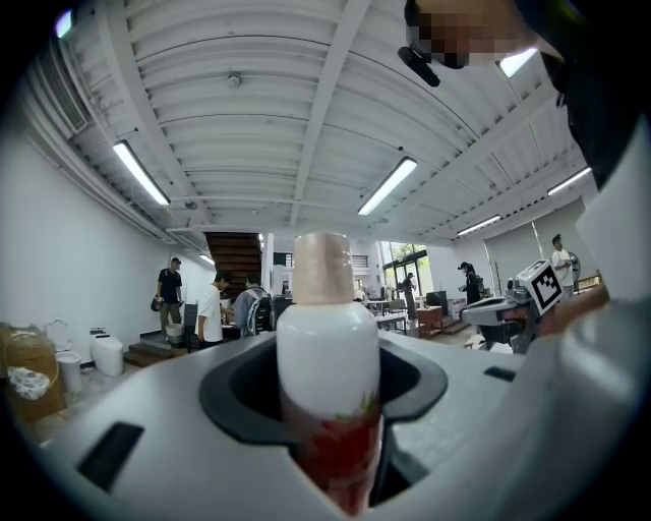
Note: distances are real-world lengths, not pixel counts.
What's the as-the-crow-flies distance from the point at <270, 219> to the point at <292, 124>? Answer: 200 cm
am i right that the point at <364, 221> is further from camera than the point at <292, 124>
Yes or no? Answer: yes
How far back from the lens is the point at <403, 208>? Answer: 258 cm
From the point at <366, 117>, how far is the point at <344, 126>? Answer: 24 cm
Work out how far the point at <366, 117> is from the camera's viewpoint. Answer: 116 cm
